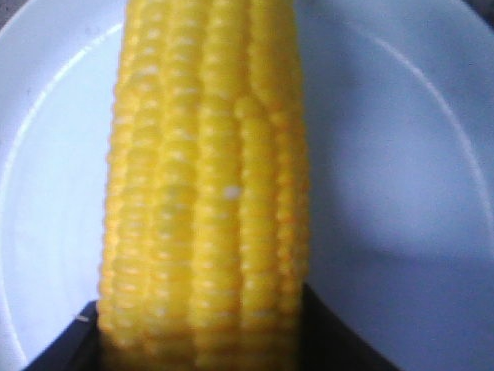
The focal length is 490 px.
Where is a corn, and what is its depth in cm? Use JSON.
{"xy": [204, 266], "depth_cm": 8.9}
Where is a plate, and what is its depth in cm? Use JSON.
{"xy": [411, 81], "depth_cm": 13.0}
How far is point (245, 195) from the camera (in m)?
0.093
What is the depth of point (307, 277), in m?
0.139
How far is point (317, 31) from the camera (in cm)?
14.0
